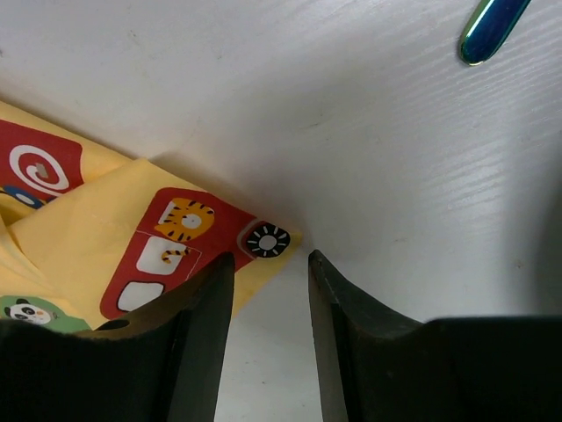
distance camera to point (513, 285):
6 inches
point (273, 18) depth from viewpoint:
4 inches
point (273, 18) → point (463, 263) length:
5 inches
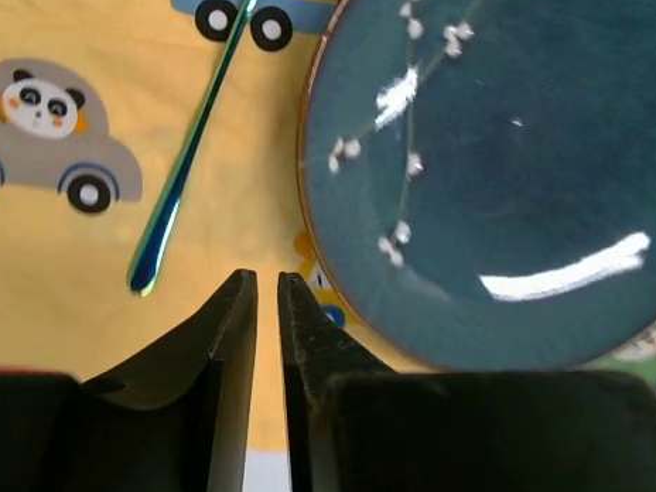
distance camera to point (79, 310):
9 inches
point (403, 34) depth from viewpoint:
9 inches
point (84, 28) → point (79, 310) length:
5 inches
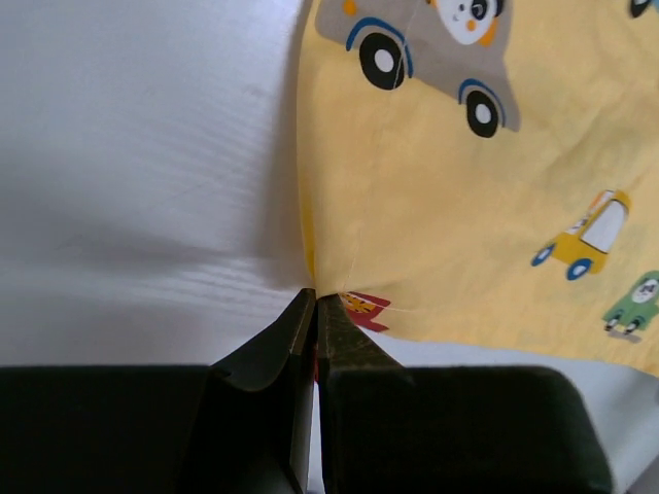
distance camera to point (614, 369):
15 inches
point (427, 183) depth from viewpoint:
7 inches
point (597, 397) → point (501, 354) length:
9 inches
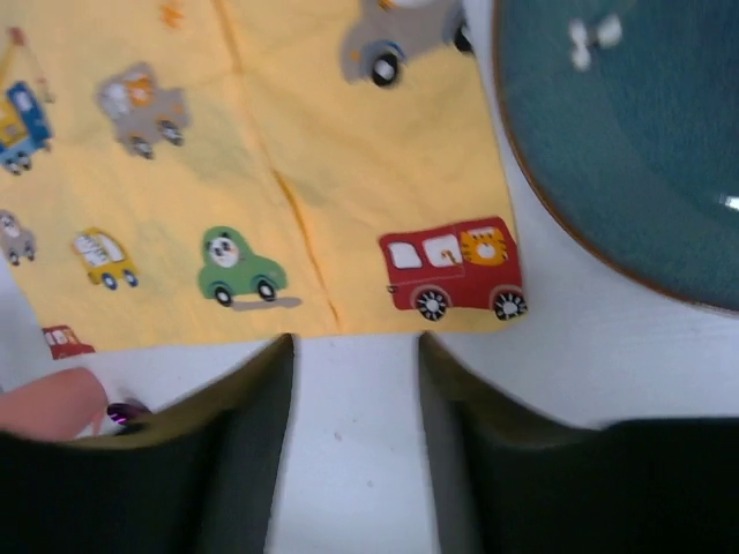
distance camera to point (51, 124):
15 inches
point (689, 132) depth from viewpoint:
7 inches
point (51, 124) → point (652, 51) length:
17 inches
